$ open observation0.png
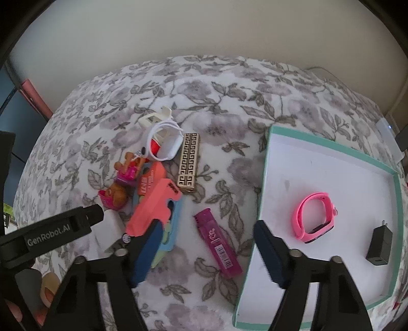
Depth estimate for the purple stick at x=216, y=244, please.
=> Somewhere near 6.1 inches.
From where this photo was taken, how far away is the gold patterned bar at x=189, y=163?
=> Its depth is about 7.5 inches.
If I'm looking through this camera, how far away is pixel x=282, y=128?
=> Its depth is about 7.0 inches.
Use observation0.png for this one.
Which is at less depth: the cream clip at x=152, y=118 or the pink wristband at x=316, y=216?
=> The pink wristband is closer to the camera.
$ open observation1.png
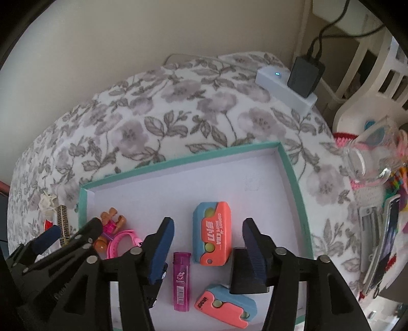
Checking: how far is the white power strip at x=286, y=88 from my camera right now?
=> About 8.1 inches from the camera.
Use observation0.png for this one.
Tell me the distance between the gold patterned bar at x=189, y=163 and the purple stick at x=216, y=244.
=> They're about 4.0 inches apart.
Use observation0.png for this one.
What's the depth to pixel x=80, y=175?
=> 9.0 inches.
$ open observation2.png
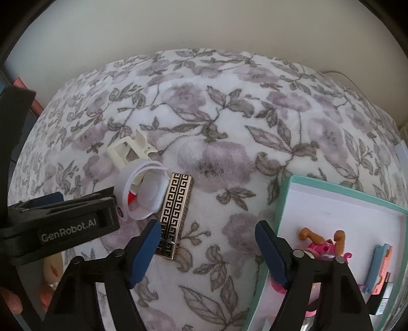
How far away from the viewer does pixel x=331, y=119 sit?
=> 6.8 inches.
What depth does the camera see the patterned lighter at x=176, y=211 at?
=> Its depth is about 5.4 inches.
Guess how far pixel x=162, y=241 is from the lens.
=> About 5.1 inches from the camera.
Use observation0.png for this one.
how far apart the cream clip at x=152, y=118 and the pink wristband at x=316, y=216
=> Somewhere around 10.7 inches.
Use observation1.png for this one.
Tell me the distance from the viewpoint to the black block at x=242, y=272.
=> Close to 5.2 inches.
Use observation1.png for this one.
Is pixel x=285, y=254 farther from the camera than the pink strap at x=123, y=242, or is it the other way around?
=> The pink strap at x=123, y=242, it's more distant.
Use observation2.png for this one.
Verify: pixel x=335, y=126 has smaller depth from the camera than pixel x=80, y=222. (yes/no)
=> no
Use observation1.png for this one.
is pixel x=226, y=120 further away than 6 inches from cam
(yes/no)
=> yes
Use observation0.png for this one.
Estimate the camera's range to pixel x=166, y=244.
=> About 6.0 inches from the camera.
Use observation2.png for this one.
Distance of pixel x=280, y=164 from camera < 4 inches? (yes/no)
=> no
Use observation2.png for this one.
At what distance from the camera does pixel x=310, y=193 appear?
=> I'd say 5.4 inches.
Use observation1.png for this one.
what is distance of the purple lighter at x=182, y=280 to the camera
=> 5.9 inches from the camera.
